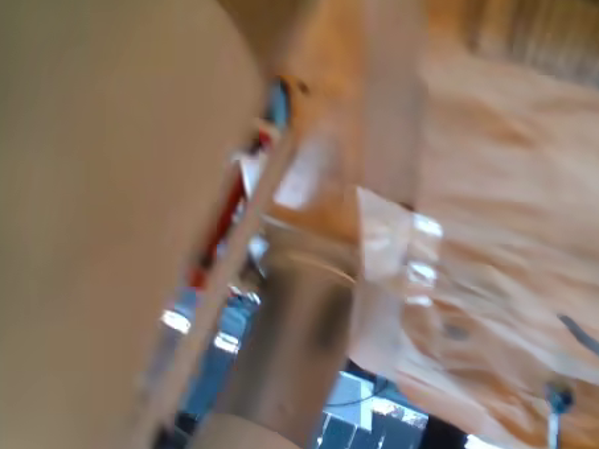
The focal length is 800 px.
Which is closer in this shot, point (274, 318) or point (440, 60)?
point (440, 60)

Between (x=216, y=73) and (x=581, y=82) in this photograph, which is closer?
(x=216, y=73)

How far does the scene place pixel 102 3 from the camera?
0.572ft

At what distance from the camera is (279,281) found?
58.2 cm

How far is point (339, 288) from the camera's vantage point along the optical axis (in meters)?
0.58

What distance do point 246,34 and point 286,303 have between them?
0.39 metres

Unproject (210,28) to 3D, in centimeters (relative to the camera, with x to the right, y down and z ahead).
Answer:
(-2.0, -4.5, 18.9)

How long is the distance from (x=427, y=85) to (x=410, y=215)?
13.9cm

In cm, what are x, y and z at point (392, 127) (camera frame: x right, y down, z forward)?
(4.1, -4.4, 35.9)

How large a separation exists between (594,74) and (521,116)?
45 millimetres

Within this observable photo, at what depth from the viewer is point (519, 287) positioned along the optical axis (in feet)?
1.50

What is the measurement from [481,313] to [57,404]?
393 mm

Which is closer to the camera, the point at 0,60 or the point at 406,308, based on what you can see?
the point at 0,60

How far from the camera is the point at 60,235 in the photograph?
0.16m

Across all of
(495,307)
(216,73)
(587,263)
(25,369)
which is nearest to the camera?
(25,369)

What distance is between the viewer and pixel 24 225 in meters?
0.16

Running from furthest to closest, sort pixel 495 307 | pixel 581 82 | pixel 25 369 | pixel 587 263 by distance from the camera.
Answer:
pixel 495 307
pixel 587 263
pixel 581 82
pixel 25 369

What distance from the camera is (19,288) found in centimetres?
15.3

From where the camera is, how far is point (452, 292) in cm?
50.1

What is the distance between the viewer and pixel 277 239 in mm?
557

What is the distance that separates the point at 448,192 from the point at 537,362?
19.8 centimetres

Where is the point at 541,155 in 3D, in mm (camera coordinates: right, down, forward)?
(97, -28, 318)

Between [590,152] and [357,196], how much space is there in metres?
0.17
